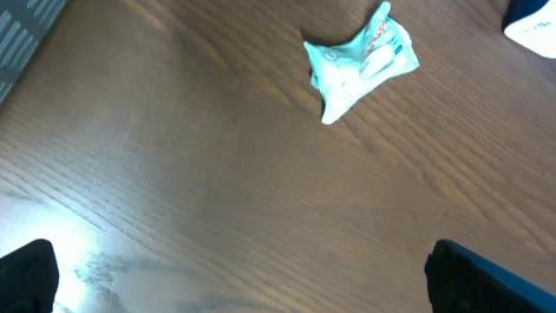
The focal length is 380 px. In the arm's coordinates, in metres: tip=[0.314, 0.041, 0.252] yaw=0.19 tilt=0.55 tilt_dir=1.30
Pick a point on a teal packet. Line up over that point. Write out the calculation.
Teal packet: pixel (355, 65)
Spot straight below the gripper: (160, 172)
Gap right in the image ~ 0.176 m
Gap up in the image ~ 0.102 m
Image right, in the arm's axes = (cos(yaw), sin(yaw)) = (cos(0.19), sin(0.19)) = (0.982, 0.189)
Image up, in the arm's axes = (-sin(yaw), cos(yaw)) = (-0.189, 0.982)
Move = gap right * image right + gap up * image up = 0.176 * (0.982, 0.189) + 0.102 * (-0.189, 0.982) = (0.154, 0.133) m
Target = tip + move = (0.314, 0.041) + (0.154, 0.133) = (0.468, 0.174) m
Length of the move = sqrt(0.154**2 + 0.133**2) = 0.203 m
Lined up already (within 0.02 m)? 0.203 >= 0.02, so no
